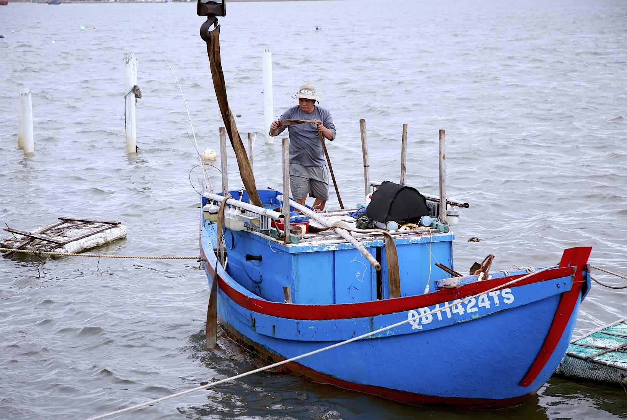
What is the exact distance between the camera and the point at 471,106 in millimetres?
54812

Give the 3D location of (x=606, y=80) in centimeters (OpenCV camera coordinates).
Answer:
(1321, -583, 6394)

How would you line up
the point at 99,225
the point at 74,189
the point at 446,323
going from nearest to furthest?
1. the point at 446,323
2. the point at 99,225
3. the point at 74,189

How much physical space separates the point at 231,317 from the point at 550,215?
546 inches

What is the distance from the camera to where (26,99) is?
3747 cm

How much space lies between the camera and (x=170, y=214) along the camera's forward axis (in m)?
31.2

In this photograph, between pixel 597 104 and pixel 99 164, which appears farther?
pixel 597 104

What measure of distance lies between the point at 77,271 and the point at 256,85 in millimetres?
47494

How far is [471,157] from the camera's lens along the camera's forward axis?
132 ft

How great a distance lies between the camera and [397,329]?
40.8ft

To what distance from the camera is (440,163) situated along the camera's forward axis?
14094mm

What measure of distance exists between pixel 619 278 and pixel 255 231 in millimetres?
8297

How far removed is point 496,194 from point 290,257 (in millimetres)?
18995

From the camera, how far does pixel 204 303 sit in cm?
2064

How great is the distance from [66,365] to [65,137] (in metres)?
32.2

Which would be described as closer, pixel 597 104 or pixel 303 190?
pixel 303 190

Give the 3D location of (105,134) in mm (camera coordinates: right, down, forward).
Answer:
(-7090, -2568, 48406)

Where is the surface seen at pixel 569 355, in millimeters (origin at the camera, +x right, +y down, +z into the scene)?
(2716, 1548, 15070)

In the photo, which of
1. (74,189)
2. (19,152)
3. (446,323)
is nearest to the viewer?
(446,323)

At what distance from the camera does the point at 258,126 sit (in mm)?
49719

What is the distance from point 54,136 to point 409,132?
1209 centimetres

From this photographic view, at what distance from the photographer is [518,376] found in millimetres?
12391

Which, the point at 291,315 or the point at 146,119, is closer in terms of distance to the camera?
the point at 291,315
